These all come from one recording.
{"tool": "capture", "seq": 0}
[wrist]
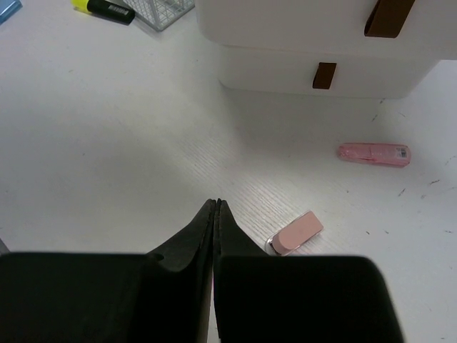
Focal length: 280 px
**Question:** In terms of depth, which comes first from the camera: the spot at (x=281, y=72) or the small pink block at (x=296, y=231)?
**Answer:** small pink block at (x=296, y=231)

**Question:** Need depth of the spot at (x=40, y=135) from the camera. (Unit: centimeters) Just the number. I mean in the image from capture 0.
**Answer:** 37.4

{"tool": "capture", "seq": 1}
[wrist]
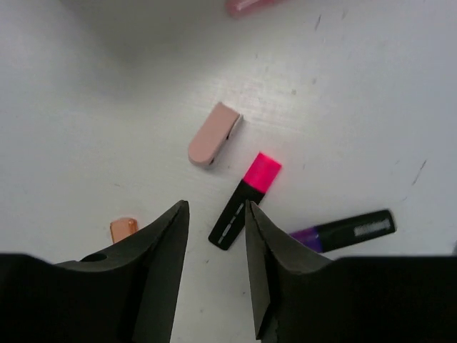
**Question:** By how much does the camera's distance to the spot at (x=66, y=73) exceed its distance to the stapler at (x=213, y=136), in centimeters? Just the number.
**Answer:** 5.6

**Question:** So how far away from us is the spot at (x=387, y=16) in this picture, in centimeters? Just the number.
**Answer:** 26.0

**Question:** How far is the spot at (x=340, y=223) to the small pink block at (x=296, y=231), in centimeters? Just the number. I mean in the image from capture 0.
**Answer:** 7.7

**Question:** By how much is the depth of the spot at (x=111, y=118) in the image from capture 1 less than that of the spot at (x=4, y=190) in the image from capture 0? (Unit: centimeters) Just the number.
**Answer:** 4.7

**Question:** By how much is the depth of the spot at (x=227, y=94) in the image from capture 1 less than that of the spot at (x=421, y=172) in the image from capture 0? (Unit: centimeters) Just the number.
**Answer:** 6.0

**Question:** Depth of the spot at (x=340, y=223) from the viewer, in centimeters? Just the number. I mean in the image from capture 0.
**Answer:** 32.3

